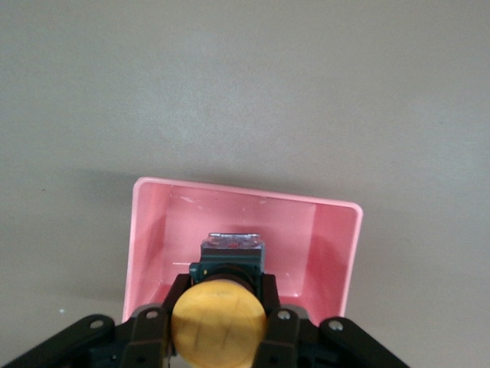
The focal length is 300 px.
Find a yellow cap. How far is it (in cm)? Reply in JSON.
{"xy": [218, 317], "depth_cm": 11.3}
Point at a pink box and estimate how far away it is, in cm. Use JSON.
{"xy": [310, 234], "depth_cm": 26.3}
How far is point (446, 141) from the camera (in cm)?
26.3
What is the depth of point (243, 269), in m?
0.151
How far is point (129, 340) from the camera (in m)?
0.107
